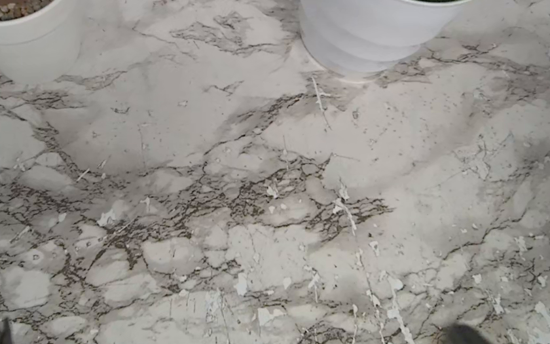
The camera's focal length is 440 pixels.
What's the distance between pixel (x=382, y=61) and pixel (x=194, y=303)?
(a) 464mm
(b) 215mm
(b)

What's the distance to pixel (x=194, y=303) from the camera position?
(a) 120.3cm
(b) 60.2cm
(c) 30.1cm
(c)

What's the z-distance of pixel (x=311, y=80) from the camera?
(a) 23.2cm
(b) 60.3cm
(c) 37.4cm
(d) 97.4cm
(c)

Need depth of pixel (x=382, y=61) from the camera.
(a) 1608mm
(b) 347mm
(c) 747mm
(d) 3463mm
(b)

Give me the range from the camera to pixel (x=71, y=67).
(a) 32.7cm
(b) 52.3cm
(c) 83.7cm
(a)

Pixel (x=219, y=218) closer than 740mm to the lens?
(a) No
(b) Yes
(b)

